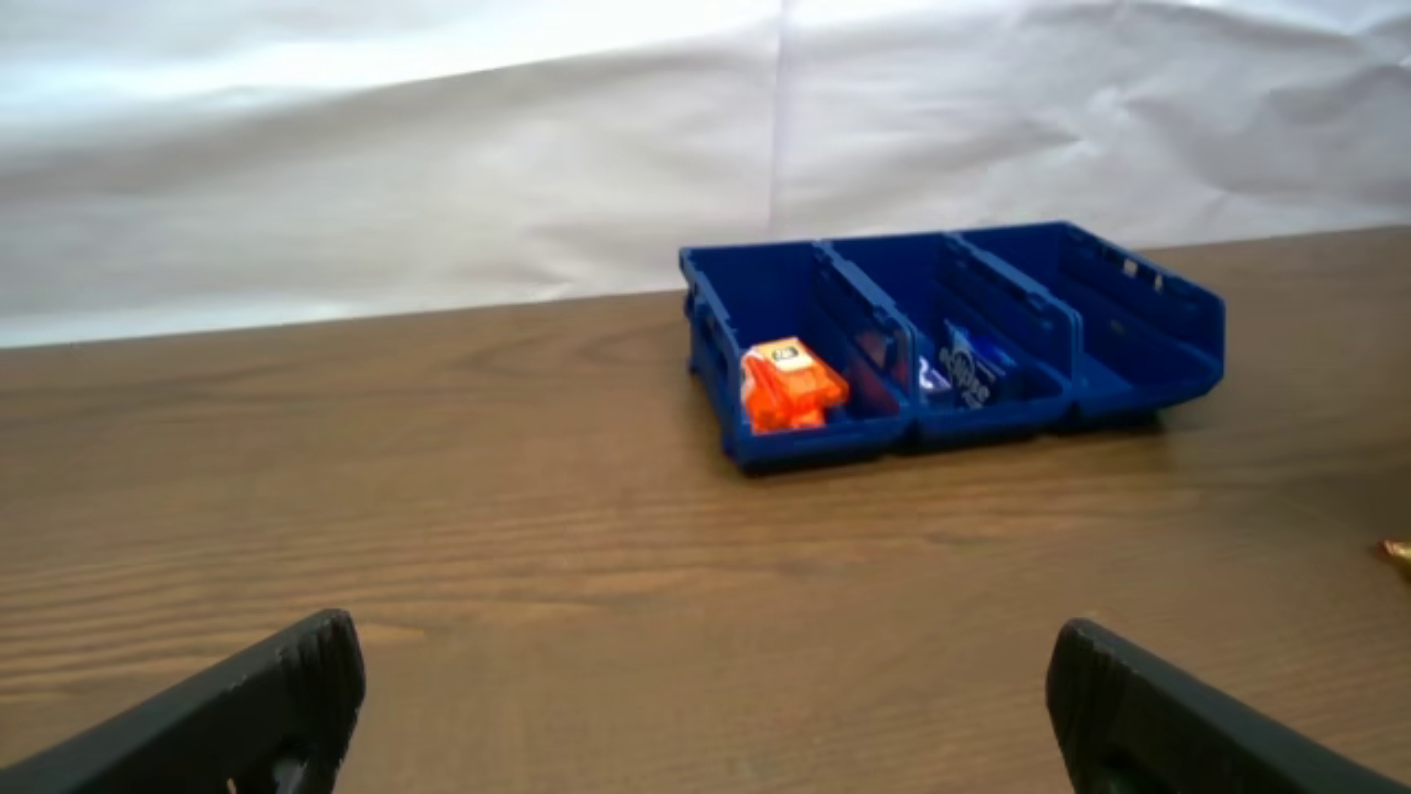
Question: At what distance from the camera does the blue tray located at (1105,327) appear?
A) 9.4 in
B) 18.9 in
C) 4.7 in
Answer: B

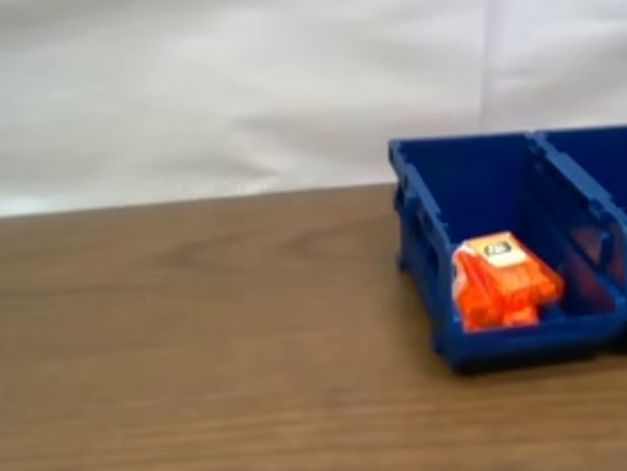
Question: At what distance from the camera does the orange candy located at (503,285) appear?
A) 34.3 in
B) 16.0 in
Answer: B

